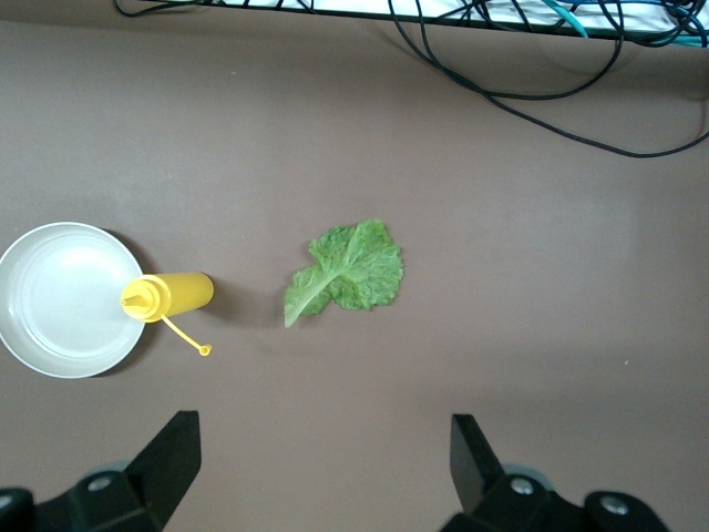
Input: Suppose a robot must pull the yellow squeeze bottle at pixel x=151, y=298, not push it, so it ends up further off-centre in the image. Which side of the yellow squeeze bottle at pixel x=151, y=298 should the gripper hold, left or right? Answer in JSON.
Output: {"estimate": "left"}
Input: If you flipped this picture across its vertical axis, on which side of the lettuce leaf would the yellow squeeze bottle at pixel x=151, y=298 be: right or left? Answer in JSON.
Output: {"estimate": "right"}
